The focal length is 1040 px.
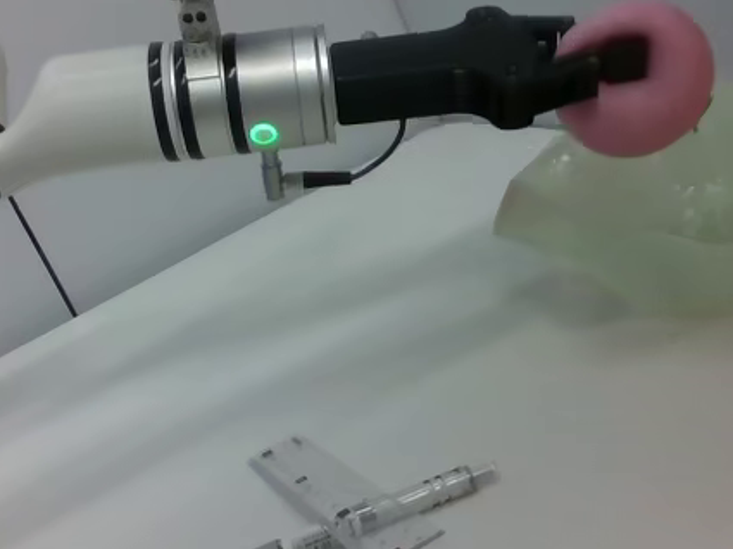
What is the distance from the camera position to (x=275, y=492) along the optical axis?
1.604ft

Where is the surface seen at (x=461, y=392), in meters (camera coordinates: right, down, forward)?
(0.046, 0.057, 0.510)

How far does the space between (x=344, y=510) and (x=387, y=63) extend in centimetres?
19.4

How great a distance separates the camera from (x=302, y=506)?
46.5 centimetres

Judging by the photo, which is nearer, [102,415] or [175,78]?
[175,78]

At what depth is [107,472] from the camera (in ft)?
1.88

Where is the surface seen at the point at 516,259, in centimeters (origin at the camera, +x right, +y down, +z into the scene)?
(8.9, -0.9, 62.9)

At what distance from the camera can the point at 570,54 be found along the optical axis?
0.44m

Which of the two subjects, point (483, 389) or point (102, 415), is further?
point (102, 415)

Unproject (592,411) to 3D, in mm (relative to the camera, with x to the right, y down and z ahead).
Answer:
(97, 59, 455)

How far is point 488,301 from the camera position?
0.59 meters

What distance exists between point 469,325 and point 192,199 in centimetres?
40.0

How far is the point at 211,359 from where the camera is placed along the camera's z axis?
2.170 feet

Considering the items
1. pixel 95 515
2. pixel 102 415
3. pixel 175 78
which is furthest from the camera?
pixel 102 415

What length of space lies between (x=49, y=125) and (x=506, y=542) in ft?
0.86

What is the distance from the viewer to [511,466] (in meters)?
0.44

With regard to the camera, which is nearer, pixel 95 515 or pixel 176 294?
pixel 95 515

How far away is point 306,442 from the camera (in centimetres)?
51.8

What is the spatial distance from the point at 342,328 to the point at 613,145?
232 mm

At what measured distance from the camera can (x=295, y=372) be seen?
0.60 m

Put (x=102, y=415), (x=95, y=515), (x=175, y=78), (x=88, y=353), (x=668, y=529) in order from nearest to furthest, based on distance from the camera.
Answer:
(x=668, y=529) → (x=175, y=78) → (x=95, y=515) → (x=102, y=415) → (x=88, y=353)

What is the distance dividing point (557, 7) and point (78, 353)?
43.0 centimetres

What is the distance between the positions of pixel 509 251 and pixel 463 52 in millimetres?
215
